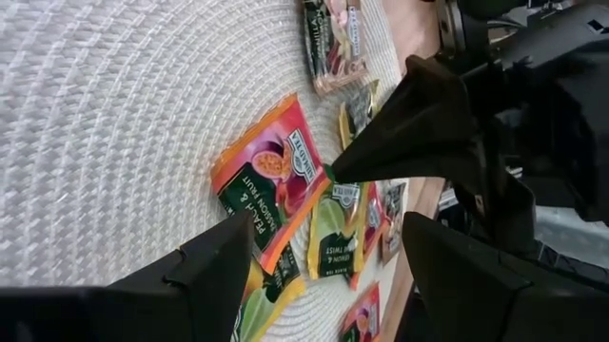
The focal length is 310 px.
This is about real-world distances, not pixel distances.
Give me the direct distance from the point at (85, 267) to the point at (229, 200). Say it as you would aloud. Six centimetres
Distance from camera: which is greater, the point at (171, 65) or the point at (291, 283)? The point at (291, 283)
What distance separates the point at (291, 283) from the point at (171, 65)? Say it as you would aloud. Thirteen centimetres
Checking: how far is the point at (206, 290) from my camera right now? Say it as you would aloud. Seven centimetres
distance camera the point at (85, 267)
Say it as you would aloud. Ten centimetres
I need to know: is the point at (253, 35) over 8 centimetres from the camera? Yes or no? Yes
Does the point at (229, 200) appear closer to the camera than the point at (230, 257) in this picture? Yes or no? No
